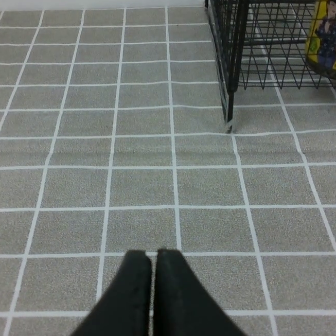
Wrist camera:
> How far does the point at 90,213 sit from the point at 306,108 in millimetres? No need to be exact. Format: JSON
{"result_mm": 209}
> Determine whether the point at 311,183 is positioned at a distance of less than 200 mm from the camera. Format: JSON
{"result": false}
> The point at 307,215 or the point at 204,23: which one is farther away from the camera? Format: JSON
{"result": "point at 204,23"}
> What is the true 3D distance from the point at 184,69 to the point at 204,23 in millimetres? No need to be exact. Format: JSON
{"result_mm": 105}
